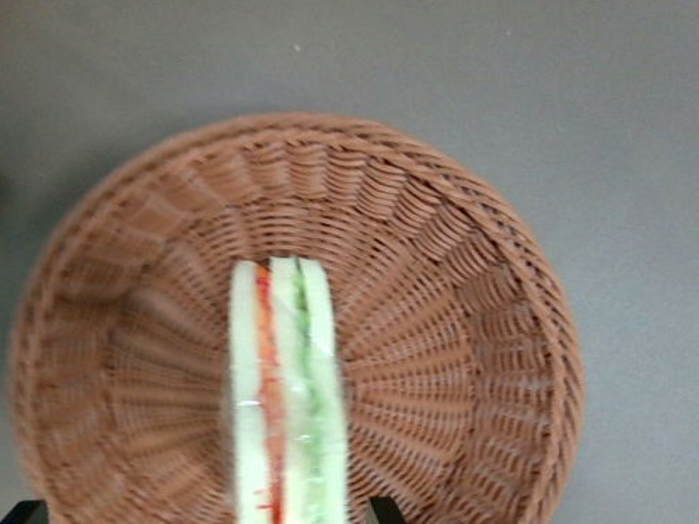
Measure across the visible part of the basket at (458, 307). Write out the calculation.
Physical size: about 28.4 cm
Edges: (37, 486), (551, 270)
Size in pixels = sqrt((551 - 37)^2 + (486 - 270)^2) = 558 px
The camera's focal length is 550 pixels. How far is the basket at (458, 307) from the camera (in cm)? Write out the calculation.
Depth = focal length * physical size / size in pixels = 550 * 28.4 / 558 = 28.0 cm
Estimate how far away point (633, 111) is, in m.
0.299
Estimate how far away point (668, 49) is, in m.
0.293
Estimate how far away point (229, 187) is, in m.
0.284
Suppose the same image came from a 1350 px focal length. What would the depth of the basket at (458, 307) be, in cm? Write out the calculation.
Depth = focal length * physical size / size in pixels = 1350 * 28.4 / 558 = 68.7 cm
